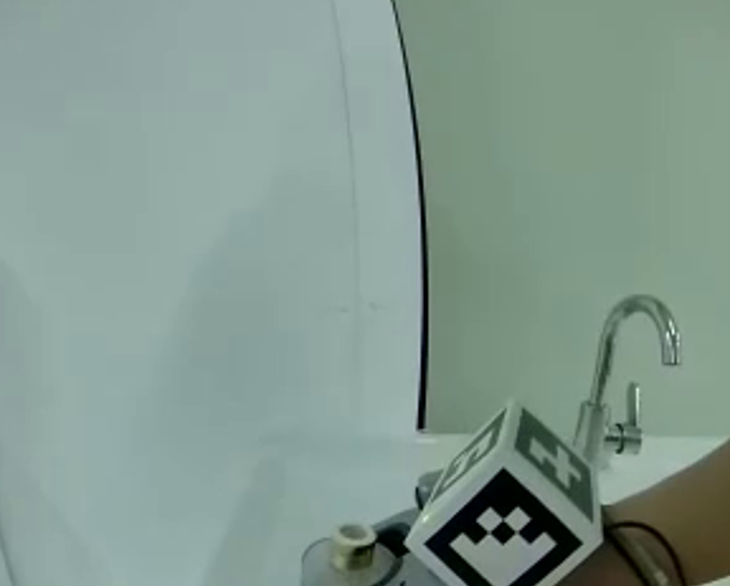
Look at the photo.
Query: is point (x=503, y=582) closer than 0.09 m to the camera
Result: no
Query: What depth would a depth sensor at the camera report for point (x=401, y=315)? Use m.
Result: 0.609
Query: How far is point (x=574, y=503) located from point (x=130, y=67)? Use m.
Result: 0.895
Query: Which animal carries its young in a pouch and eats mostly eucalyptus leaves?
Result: The koala.
Query: What's the depth to point (x=130, y=67)? Use m.
Result: 0.645
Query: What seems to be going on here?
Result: Someone seems to be using a marker-covered device by a sink.
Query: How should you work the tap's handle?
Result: Gently, without forcing it.
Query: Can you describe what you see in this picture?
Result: A person's arm is next to a white cube with black and white square markers, with a curved metal tap behind it and a large pale panel on the left.
